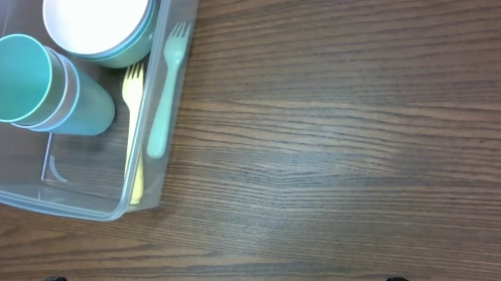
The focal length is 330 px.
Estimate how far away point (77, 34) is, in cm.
33.1
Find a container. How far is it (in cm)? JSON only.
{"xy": [49, 173], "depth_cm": 39.7}
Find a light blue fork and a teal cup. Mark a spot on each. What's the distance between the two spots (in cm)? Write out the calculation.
Light blue fork: pixel (175, 48), depth ~ 31.5 cm
Teal cup: pixel (18, 78), depth ~ 30.7 cm
Gap across the image ~ 15.1 cm
Depth gap = 31.5 - 30.7 = 0.8 cm
Straight-line distance = sqrt(gap across the image**2 + depth gap**2) = sqrt(15.1**2 + 0.8**2) = 15.1 cm
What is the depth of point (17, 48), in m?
0.29
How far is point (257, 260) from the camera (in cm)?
33.4
